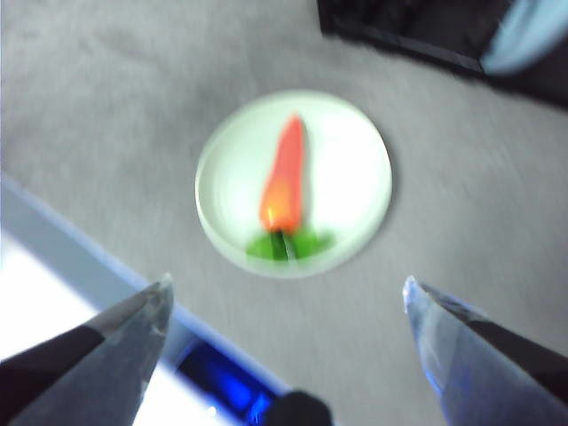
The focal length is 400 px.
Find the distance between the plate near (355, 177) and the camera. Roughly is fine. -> 16 in
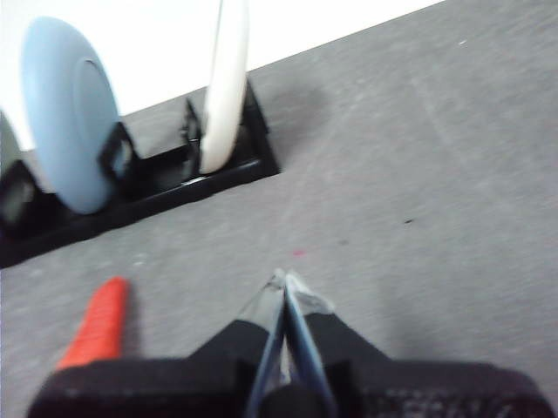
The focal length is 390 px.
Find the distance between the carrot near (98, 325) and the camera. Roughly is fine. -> 12 in
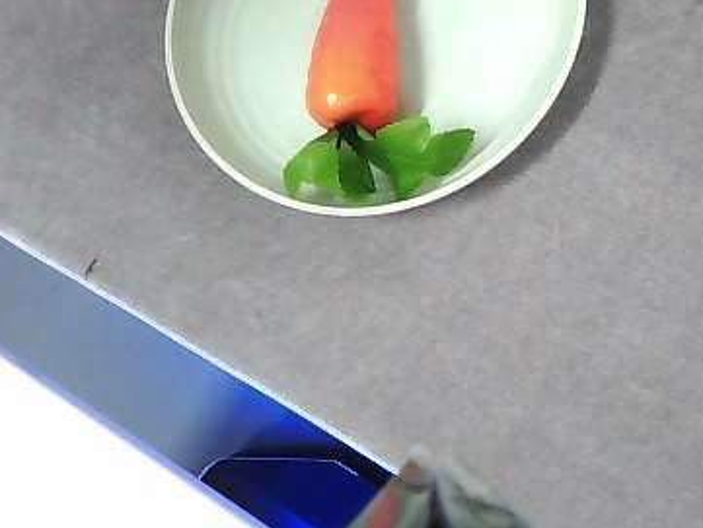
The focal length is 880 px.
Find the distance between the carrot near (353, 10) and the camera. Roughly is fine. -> 16 in
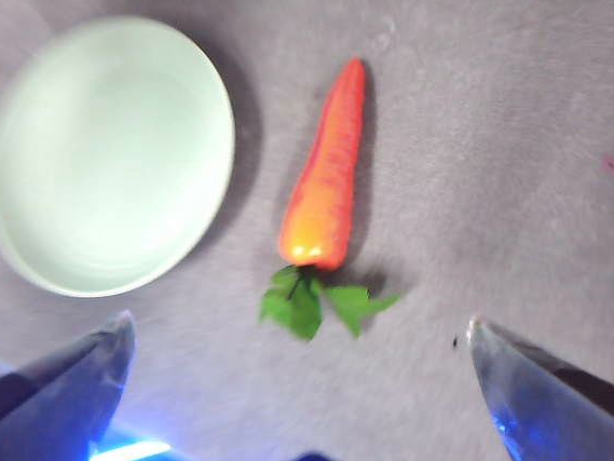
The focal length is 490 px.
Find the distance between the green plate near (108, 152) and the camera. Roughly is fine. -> 14 in
